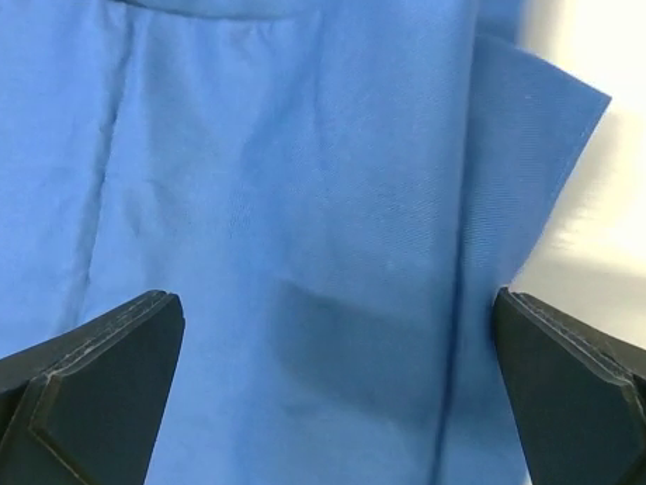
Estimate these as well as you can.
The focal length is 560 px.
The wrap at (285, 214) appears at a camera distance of 18 cm.
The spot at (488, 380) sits 16 cm from the camera.
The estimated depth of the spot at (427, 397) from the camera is 16 cm.
